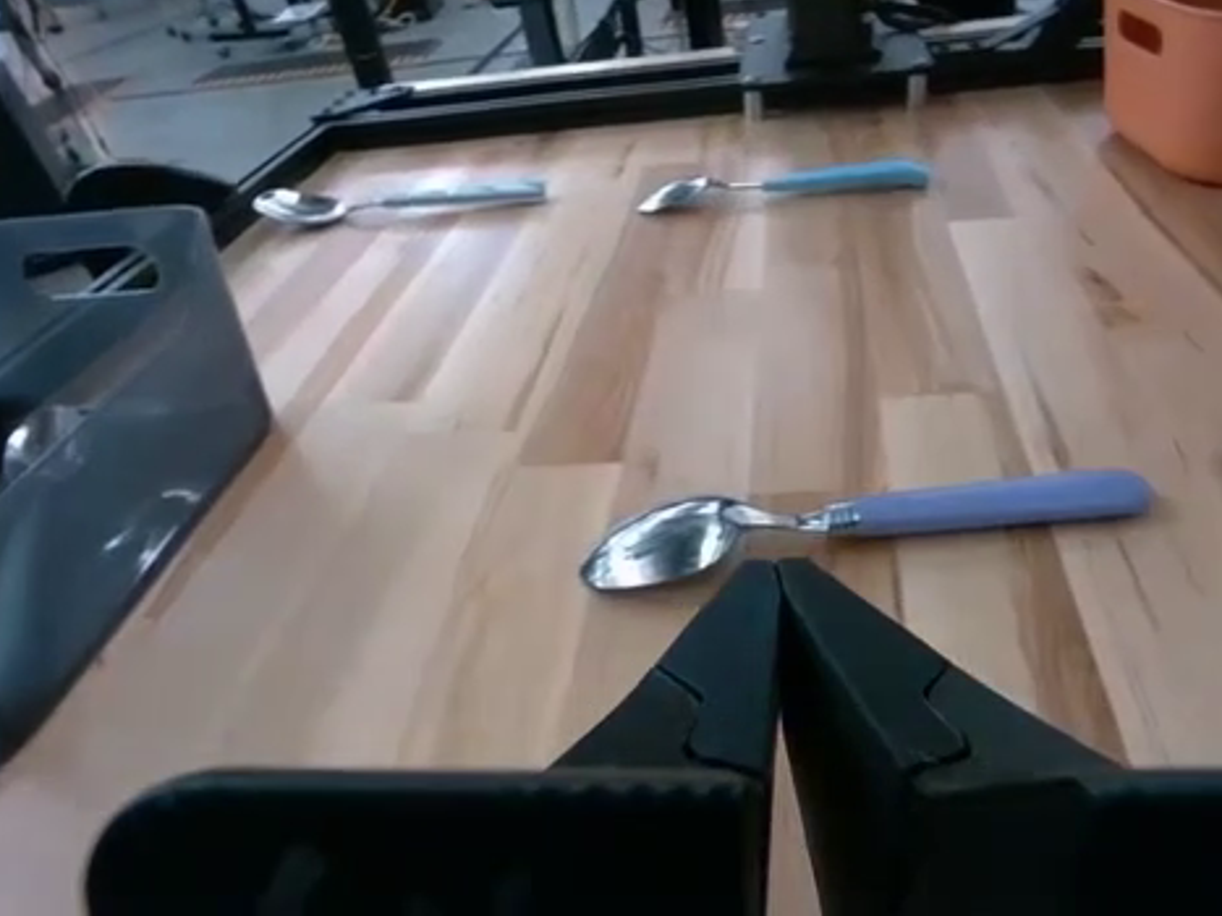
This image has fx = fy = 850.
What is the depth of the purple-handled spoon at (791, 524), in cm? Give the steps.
Physical size ≈ 16.1 cm
Opposite edges: (592, 554), (1135, 473)
Size in pixels = √((1135 - 592)² + (554 - 473)²) = 549 px
Distance from the camera = focal length · physical size / size in pixels = 850 · 16.1 / 549 = 24.9 cm
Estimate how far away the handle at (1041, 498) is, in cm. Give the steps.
Physical size ≈ 8.4 cm
Opposite edges: (858, 514), (1150, 490)
Size in pixels = √((1150 - 858)² + (514 - 490)²) = 293 px
Distance from the camera = focal length · physical size / size in pixels = 850 · 8.4 / 293 = 24.4 cm
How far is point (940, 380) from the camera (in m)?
0.306
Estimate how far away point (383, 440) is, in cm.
31.9
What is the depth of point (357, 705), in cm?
22.3
